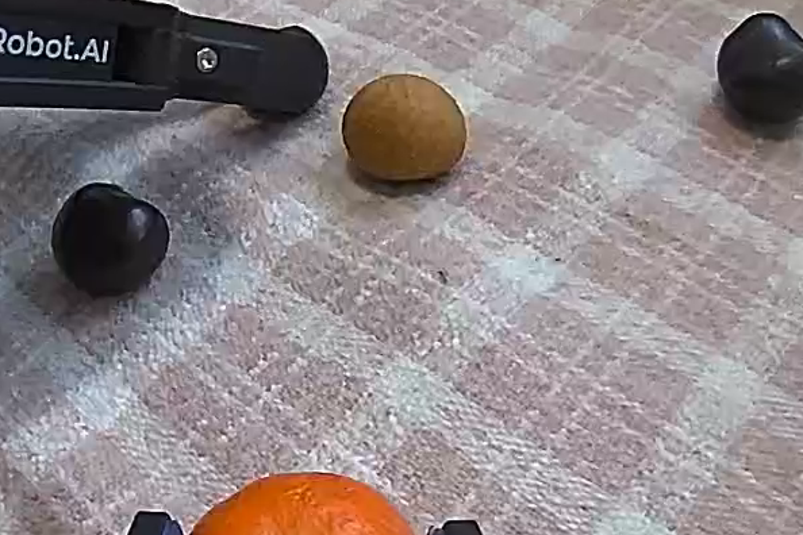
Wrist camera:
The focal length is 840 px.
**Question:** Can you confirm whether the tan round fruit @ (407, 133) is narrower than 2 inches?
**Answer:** yep

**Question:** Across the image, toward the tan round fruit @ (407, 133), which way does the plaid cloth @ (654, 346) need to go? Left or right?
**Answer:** left

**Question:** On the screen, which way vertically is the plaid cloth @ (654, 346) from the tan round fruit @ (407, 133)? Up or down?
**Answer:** down

